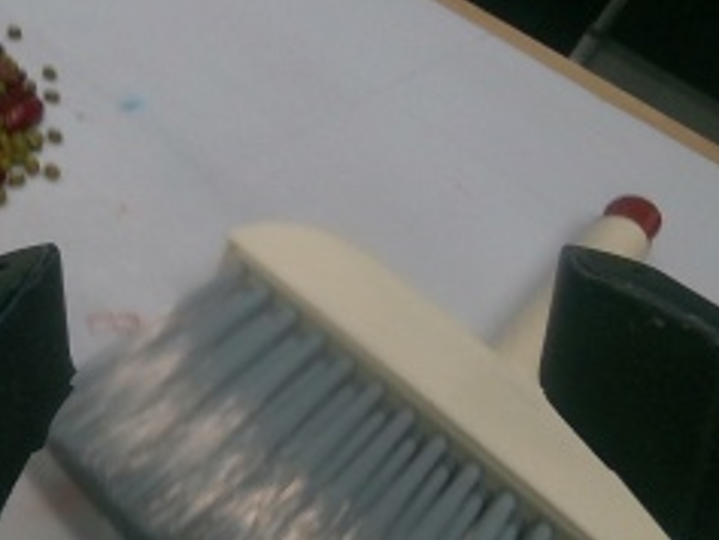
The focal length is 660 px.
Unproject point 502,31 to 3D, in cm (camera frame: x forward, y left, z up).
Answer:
(50.5, -10.2, 17.5)

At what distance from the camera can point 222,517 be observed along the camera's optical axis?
0.14m

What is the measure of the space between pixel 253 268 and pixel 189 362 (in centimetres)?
3.2

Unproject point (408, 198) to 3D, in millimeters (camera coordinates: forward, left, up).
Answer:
(264, -18, 28)

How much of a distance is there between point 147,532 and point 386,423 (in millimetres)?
62

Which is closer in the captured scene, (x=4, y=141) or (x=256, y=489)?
(x=256, y=489)

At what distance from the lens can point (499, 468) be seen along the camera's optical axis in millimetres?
160

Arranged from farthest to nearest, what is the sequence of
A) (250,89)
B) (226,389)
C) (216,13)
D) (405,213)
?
(216,13) → (250,89) → (405,213) → (226,389)

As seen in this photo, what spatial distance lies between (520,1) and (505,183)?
1.55 m

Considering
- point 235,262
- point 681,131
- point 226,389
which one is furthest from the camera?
point 681,131

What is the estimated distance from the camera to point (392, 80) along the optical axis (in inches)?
13.17

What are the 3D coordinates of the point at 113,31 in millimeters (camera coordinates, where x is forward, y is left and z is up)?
(268, 105, 102)

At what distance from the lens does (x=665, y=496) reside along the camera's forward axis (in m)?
0.08

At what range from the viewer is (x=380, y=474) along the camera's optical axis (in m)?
0.15

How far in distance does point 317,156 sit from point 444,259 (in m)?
0.06

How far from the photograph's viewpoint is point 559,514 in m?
0.16

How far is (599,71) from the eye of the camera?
163.7 centimetres

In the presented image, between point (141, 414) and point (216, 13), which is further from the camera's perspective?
point (216, 13)

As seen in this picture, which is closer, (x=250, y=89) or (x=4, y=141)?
(x=4, y=141)

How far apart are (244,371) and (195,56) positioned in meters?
0.17

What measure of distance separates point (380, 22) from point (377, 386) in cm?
27.5

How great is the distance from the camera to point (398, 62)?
35.2cm

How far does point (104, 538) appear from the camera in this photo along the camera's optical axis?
0.13 metres
